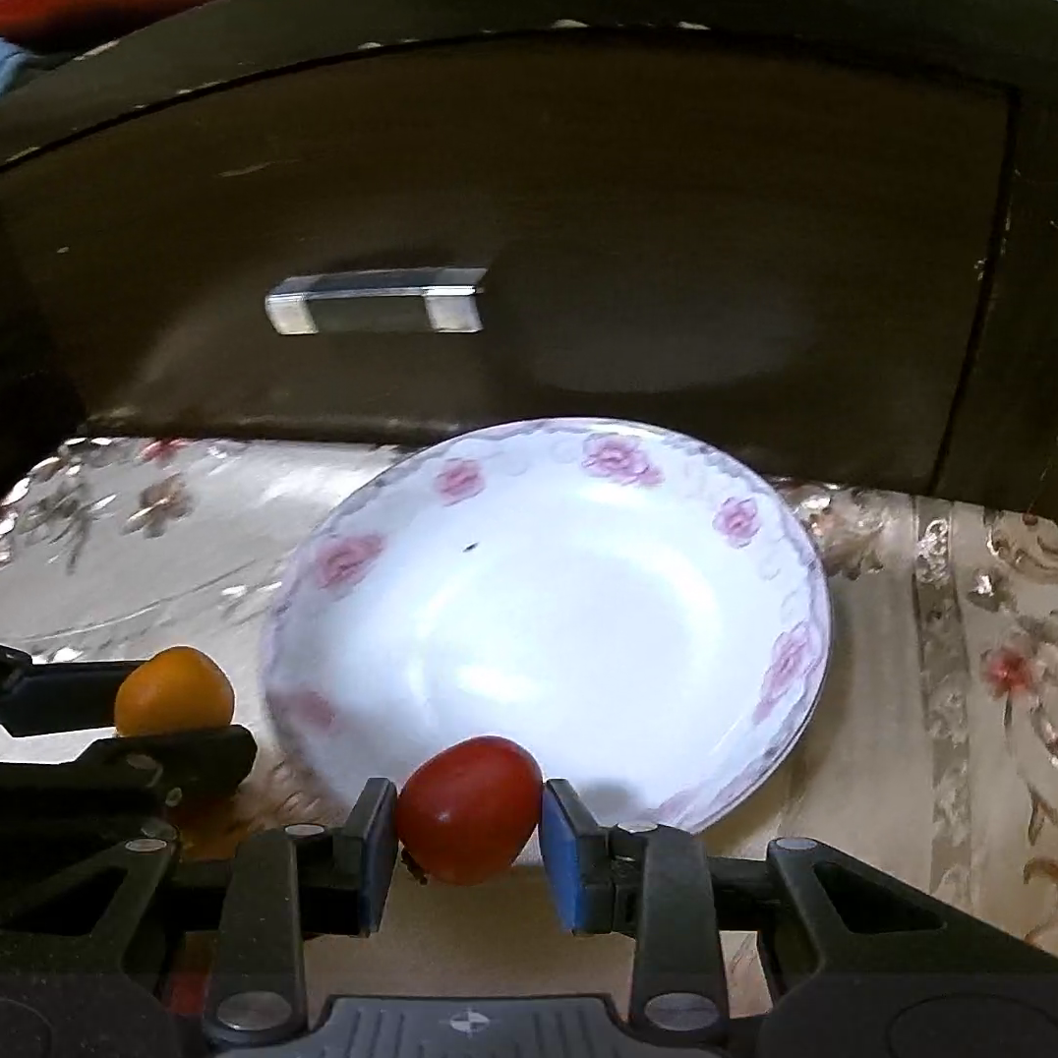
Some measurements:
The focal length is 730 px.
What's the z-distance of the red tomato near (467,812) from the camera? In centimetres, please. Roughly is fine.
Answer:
I'd say 13 centimetres.
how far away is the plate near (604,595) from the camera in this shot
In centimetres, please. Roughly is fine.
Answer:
The plate near (604,595) sits about 26 centimetres away.
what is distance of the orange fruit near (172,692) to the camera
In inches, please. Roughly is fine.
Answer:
7 inches or so.
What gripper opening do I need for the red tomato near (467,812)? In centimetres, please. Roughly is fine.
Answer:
3 centimetres wide.
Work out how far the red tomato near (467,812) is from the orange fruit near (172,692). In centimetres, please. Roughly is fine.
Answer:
Close to 9 centimetres.
